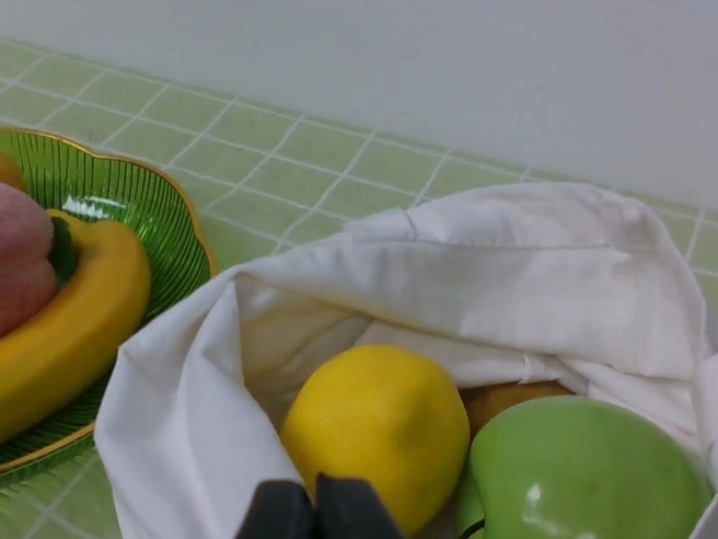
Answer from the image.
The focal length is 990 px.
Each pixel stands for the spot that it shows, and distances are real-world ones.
Straight-line distance, the spot at <544, 262> to the spot at <556, 100>: 22 cm.
Of the spot at <556, 100> and the spot at <423, 465>, the more distant from the viewpoint is the spot at <556, 100>.
The estimated depth of the spot at <568, 30> from the camera is 55 cm.
Comparing the spot at <579, 26> with the spot at <7, 528>, the object at greater depth is the spot at <579, 26>.
